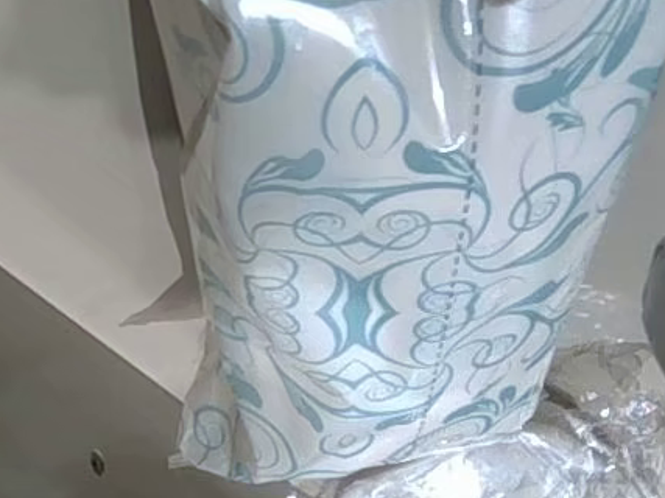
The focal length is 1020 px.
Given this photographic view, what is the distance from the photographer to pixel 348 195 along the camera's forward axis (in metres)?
0.179

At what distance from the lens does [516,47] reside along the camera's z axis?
162 mm

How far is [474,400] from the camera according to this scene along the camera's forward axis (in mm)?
250

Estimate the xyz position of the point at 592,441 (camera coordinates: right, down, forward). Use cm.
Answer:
(9.2, 7.0, 38.1)

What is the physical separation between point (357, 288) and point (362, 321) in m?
0.011

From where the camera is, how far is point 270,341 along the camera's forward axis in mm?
223

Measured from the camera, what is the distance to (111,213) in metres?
0.271

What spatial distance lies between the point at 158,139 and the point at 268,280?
0.217 feet

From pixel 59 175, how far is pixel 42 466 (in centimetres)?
8.4

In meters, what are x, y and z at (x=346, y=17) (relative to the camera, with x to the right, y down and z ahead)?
(0.001, -0.033, 0.153)

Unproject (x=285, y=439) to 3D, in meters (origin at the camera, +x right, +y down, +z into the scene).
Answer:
(-0.012, 0.048, 0.251)

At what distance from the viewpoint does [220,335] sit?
0.794ft

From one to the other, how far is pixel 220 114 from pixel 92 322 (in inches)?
6.22

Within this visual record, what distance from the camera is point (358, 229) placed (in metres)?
0.186

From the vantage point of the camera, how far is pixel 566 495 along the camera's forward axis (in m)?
0.396

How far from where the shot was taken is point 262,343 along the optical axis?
229mm
